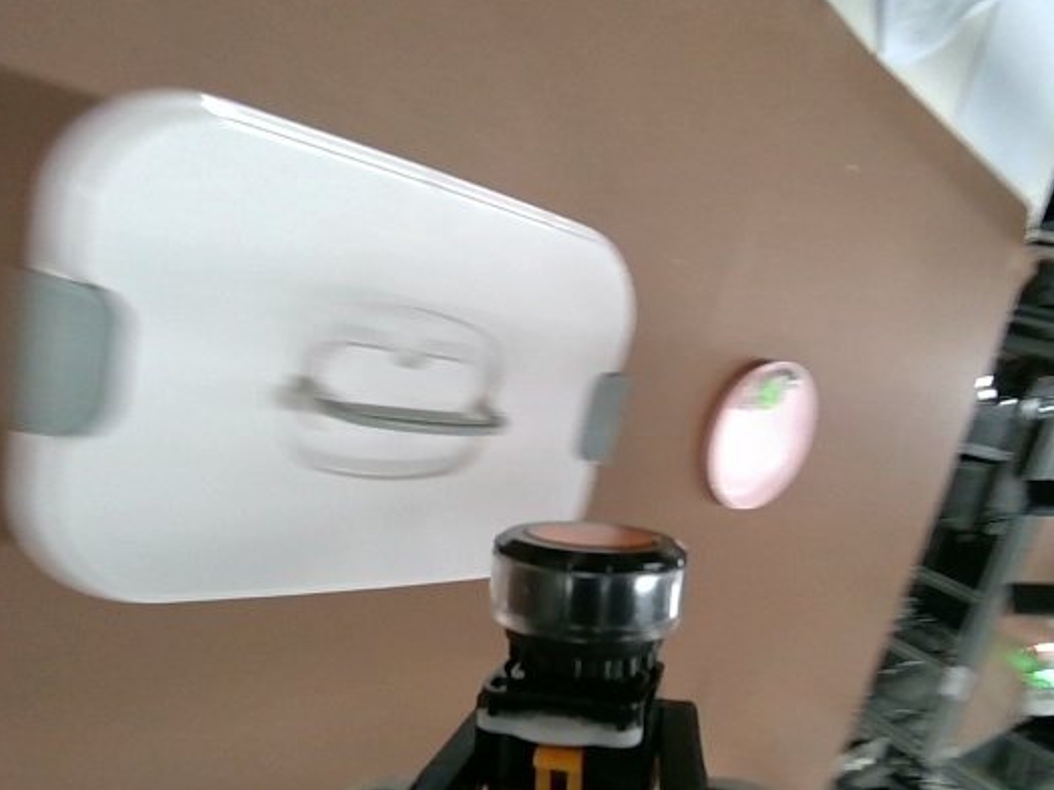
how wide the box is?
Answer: roughly 326 mm
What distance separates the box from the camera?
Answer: roughly 375 mm
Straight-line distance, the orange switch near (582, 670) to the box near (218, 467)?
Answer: roughly 312 mm
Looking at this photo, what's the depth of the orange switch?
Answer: roughly 131 mm
